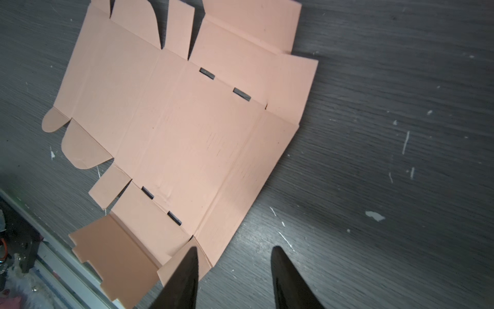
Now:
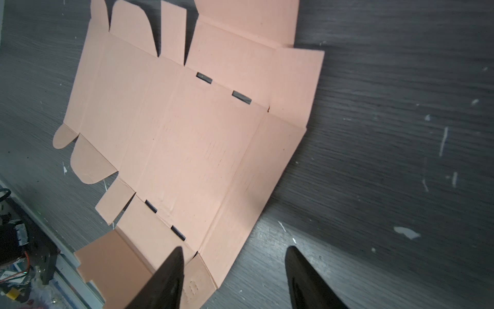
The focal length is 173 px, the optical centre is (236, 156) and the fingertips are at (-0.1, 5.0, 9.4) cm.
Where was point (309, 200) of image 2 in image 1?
[297, 188]
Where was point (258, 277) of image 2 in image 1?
[249, 257]
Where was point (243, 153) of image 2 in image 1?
[241, 145]
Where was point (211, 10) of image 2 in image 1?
[219, 11]
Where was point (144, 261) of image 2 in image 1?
[140, 245]
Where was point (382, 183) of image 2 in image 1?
[357, 175]
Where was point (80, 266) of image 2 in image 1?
[76, 247]
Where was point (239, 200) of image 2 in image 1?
[235, 188]
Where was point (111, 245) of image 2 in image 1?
[107, 229]
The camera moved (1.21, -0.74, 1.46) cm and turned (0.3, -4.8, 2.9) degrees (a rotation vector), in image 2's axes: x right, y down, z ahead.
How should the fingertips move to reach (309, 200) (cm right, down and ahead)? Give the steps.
In image 1: (297, 188)
Lens distortion: small, but non-square pixels can throw off triangulation
Depth ≈ 13.4 cm
Right of the camera ≈ 5.7 cm
Down from the camera ≈ 3.2 cm
Offset = (right, down, depth) - fingertips = (5.7, 3.2, 13.4) - (-0.1, 5.0, 9.4) = (5.8, -1.8, 4.0) cm
Would closing now pinch that exact spot? no
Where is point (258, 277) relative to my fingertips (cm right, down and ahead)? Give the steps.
In image 1: (249, 257)
Lens distortion: small
Without the rotation = (249, 257) rotated by (-0.3, 4.8, -2.9) degrees = (269, 258)
Disparity in y = 258 - 277 = -19 px
Pixels from centre = 258 - 156 = 102 px
Depth = (focal length * move down - pixels from centre * move ahead) / disparity = (173 * (-0.74) - 102 * 1.46) / (-19) = (-128.02 - 148.92) / (-19) = -276.94 / (-19) = 14.6 cm
Right of the camera ≈ 1.9 cm
Down from the camera ≈ 9.6 cm
Offset = (right, down, depth) - fingertips = (1.9, 9.6, 14.6) - (-0.1, 5.0, 9.4) = (2.0, 4.6, 5.2) cm
Would closing now pinch that exact spot? no
